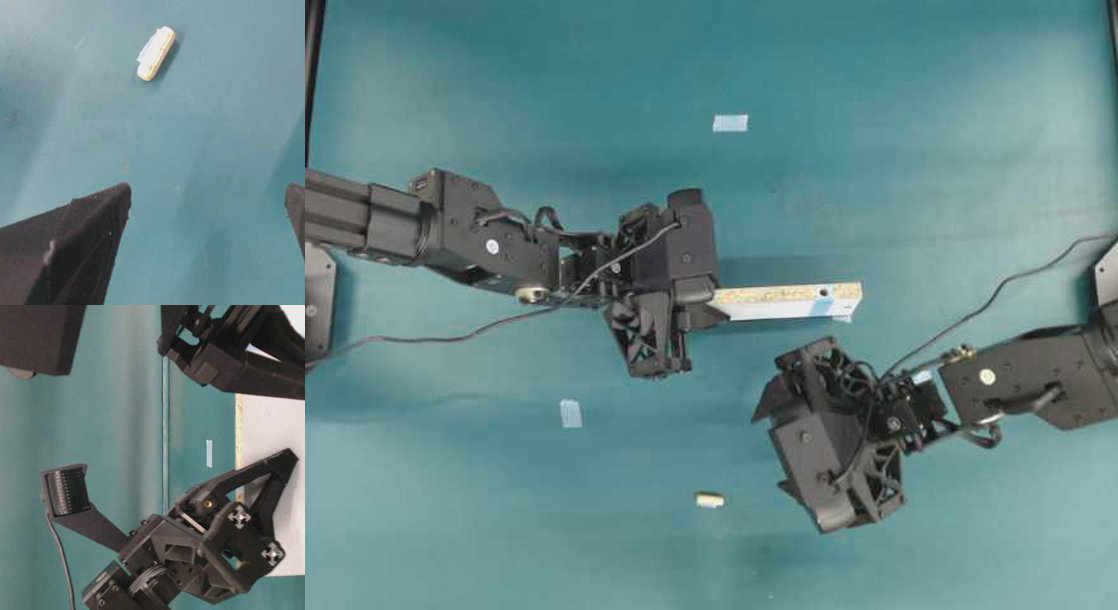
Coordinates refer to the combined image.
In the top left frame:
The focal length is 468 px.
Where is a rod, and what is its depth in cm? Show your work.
Position in the image: (155, 53)
Edge pixels: (139, 78), (168, 27)
Apparent size = sqrt((168 - 139)^2 + (78 - 27)^2) = 59 px
True size: about 2.5 cm
Distance = focal length * true size / apparent size = 468 * 2.5 / 59 = 19.8 cm
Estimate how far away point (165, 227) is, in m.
0.20
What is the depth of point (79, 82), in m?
0.20
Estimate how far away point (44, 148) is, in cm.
19.7
